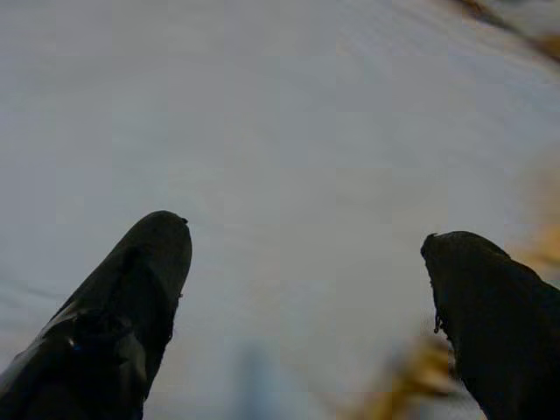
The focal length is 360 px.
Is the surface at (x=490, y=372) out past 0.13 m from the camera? no
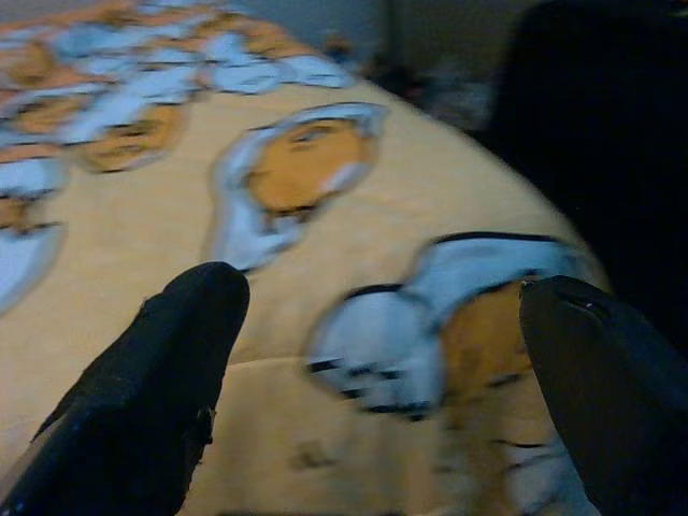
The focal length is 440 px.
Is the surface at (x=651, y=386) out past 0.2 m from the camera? no
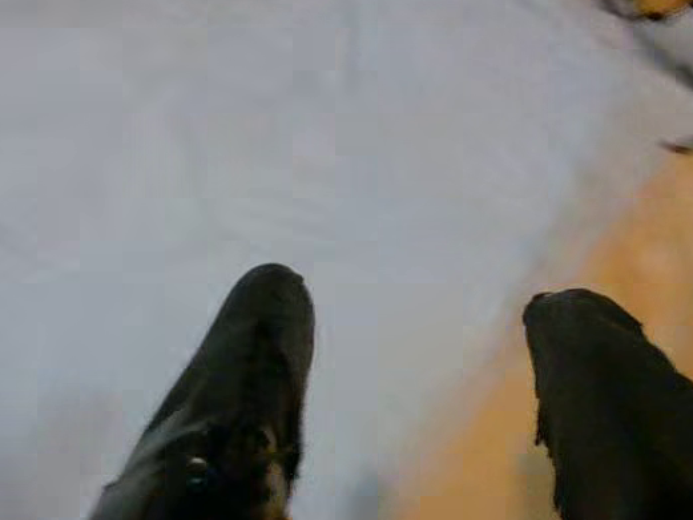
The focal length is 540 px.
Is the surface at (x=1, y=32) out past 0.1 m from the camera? yes
